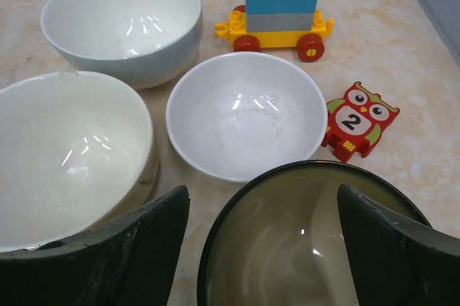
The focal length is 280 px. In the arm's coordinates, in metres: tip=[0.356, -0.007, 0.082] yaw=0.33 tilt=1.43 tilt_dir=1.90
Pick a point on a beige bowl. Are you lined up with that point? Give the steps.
Beige bowl: pixel (275, 262)
Spot straight below the gripper: (263, 198)
Gap right in the picture ~ 0.010 m
Gap up in the picture ~ -0.024 m
Picture right, in the arm's axes = (cos(yaw), sin(yaw)) = (cos(0.33), sin(0.33)) = (0.946, 0.324)
Picture up, in the arm's axes = (-sin(yaw), cos(yaw)) = (-0.324, 0.946)
Move = gap right * picture right + gap up * picture up = 0.010 * (0.946, 0.324) + (-0.024) * (-0.324, 0.946) = (0.017, -0.019) m
Target = tip + move = (0.356, -0.007) + (0.017, -0.019) = (0.373, -0.026) m
Distance to move = sqrt(0.017**2 + (-0.019)**2) = 0.025 m
Lined up (within 0.02 m)? 0.025 >= 0.02, so no
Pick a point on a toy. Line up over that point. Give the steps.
Toy: pixel (361, 115)
Spot straight below the gripper: (263, 198)
Gap right in the picture ~ 0.083 m
Gap up in the picture ~ 0.093 m
Picture right, in the arm's axes = (cos(yaw), sin(yaw)) = (cos(0.33), sin(0.33)) = (0.946, 0.324)
Picture up, in the arm's axes = (-sin(yaw), cos(yaw)) = (-0.324, 0.946)
Move = gap right * picture right + gap up * picture up = 0.083 * (0.946, 0.324) + 0.093 * (-0.324, 0.946) = (0.048, 0.115) m
Target = tip + move = (0.356, -0.007) + (0.048, 0.115) = (0.404, 0.108) m
Distance to move = sqrt(0.048**2 + 0.115**2) = 0.125 m
Lined up to begin with (within 0.02 m)? 0.125 >= 0.02, so no
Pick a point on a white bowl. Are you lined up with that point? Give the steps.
White bowl: pixel (247, 115)
Spot straight below the gripper: (263, 198)
Gap right in the picture ~ -0.015 m
Gap up in the picture ~ 0.094 m
Picture right, in the arm's axes = (cos(yaw), sin(yaw)) = (cos(0.33), sin(0.33)) = (0.946, 0.324)
Picture up, in the arm's axes = (-sin(yaw), cos(yaw)) = (-0.324, 0.946)
Move = gap right * picture right + gap up * picture up = -0.015 * (0.946, 0.324) + 0.094 * (-0.324, 0.946) = (-0.045, 0.084) m
Target = tip + move = (0.356, -0.007) + (-0.045, 0.084) = (0.311, 0.077) m
Distance to move = sqrt((-0.045)**2 + 0.084**2) = 0.095 m
Lined up (within 0.02 m)? 0.095 >= 0.02, so no
